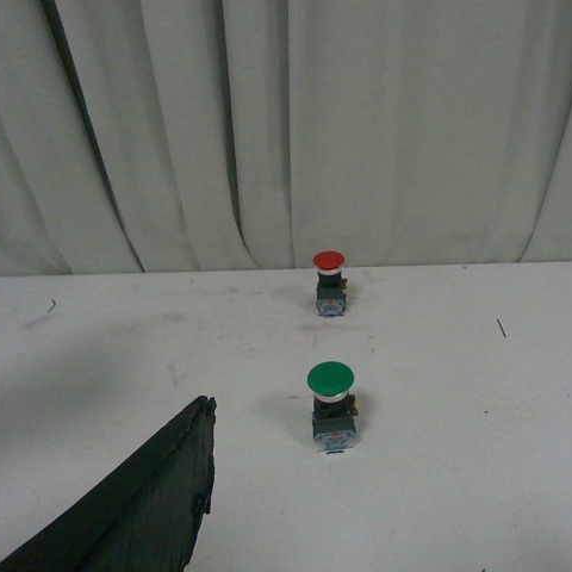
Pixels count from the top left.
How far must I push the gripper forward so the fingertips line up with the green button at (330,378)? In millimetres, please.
241 mm along the approach axis.

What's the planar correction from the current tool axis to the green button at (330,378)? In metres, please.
Shift 0.026 m left and 0.200 m down.

